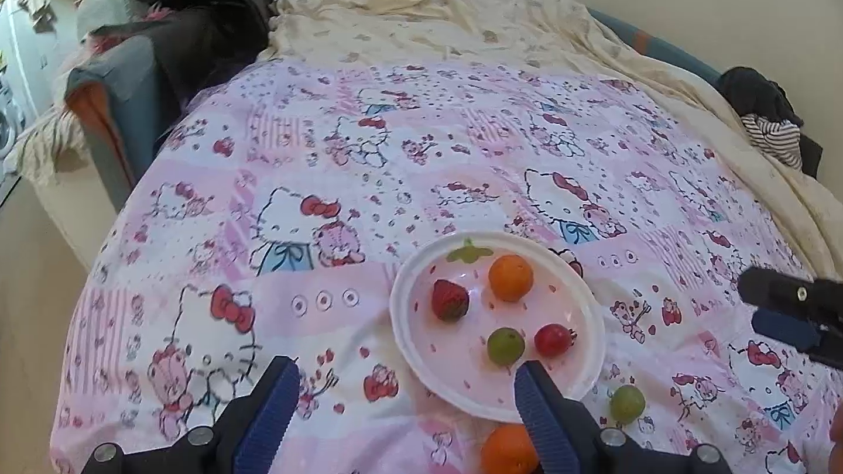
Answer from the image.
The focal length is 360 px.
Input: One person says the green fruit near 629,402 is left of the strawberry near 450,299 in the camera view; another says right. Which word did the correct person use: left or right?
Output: right
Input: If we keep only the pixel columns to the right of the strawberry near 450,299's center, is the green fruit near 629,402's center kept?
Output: yes
